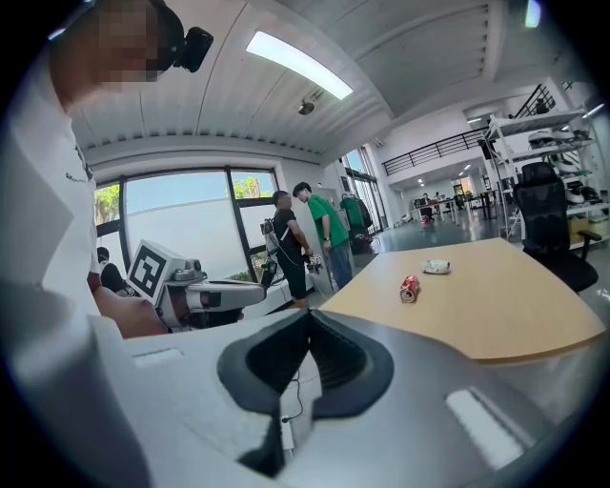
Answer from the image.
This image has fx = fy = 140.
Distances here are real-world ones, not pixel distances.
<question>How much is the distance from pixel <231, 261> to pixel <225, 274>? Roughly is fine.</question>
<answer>0.2 meters</answer>
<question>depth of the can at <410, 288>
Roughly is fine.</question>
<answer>0.5 meters</answer>
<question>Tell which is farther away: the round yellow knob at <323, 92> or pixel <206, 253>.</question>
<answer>not in view</answer>
